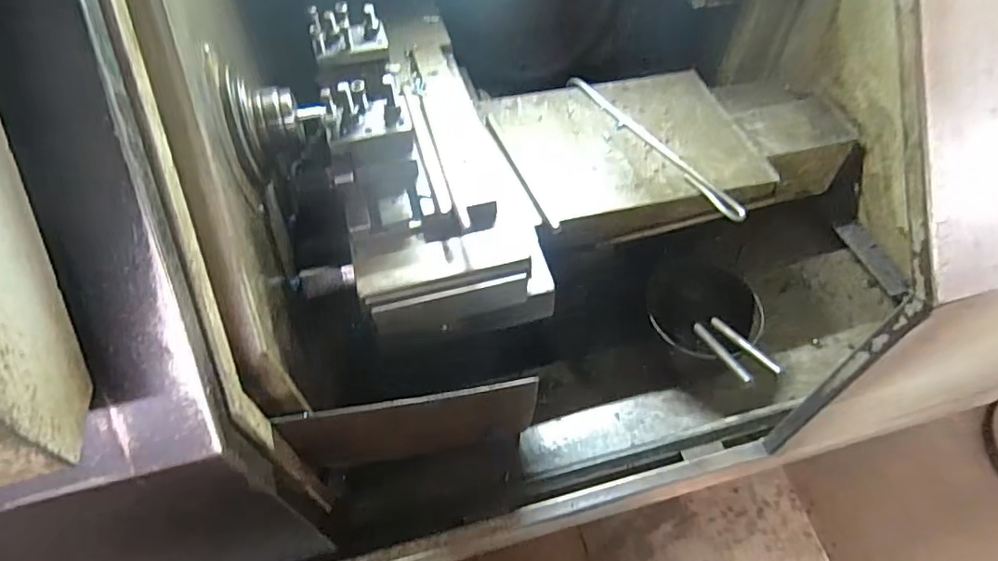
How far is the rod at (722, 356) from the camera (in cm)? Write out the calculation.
Opposite edges: (693, 324), (749, 382)
Real span ≈ 11.4 cm
Apparent span = √((749 − 693)² + (382 − 324)²) = 81 px
Focal length ≈ 570 px
Depth = focal length × real span ÷ apparent span = 570 × 11.4 ÷ 81 = 80.2 cm
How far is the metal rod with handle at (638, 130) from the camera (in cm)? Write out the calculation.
Opposite edges: (568, 79), (744, 219)
Real span ≈ 34.9 cm
Apparent span = √((744 − 568)² + (219 − 79)²) = 225 px
Depth = focal length × real span ÷ apparent span = 570 × 34.9 ÷ 225 = 88.4 cm
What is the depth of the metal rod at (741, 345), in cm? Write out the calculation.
Opposite edges: (710, 319), (781, 373)
Real span ≈ 12.8 cm
Apparent span = √((781 − 710)² + (373 − 319)²) = 89 px
Depth = focal length × real span ÷ apparent span = 570 × 12.8 ÷ 89 = 82.0 cm
